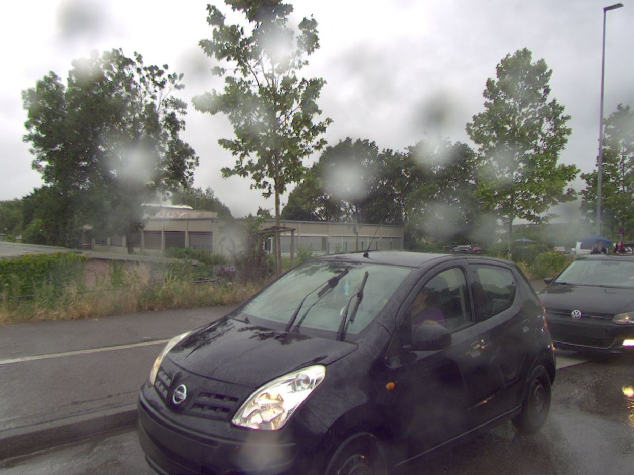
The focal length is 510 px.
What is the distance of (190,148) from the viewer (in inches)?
1426

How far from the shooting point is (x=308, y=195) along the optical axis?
7744 cm

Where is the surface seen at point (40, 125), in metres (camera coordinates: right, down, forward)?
(-16.60, -6.49, 28.89)

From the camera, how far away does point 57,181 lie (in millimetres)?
30081

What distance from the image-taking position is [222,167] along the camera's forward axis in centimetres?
1193

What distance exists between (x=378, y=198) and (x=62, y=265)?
56.2 m

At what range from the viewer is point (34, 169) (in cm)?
3216

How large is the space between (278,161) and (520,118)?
12.8 meters

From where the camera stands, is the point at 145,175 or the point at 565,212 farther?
the point at 145,175

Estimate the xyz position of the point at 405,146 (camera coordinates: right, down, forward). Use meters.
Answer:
(11.53, -11.61, 68.37)

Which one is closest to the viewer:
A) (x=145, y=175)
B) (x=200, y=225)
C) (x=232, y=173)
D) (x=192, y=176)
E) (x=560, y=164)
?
(x=232, y=173)

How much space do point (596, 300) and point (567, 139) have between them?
609 inches

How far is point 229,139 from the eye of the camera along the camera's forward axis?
1315 centimetres

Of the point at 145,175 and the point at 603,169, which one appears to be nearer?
the point at 603,169

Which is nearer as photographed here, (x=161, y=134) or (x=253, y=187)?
(x=253, y=187)

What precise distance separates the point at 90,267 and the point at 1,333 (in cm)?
1381

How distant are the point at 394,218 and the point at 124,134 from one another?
167 ft

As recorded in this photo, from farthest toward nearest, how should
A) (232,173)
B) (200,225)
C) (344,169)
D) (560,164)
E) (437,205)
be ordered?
(344,169) → (437,205) → (200,225) → (560,164) → (232,173)

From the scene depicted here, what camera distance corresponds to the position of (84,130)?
29.0 metres

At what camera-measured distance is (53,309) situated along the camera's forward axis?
298 inches

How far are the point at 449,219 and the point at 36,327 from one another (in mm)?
59496

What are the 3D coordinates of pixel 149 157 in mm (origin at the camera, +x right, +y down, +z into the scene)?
(-11833, -5440, 34761)

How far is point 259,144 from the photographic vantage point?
11.9 meters
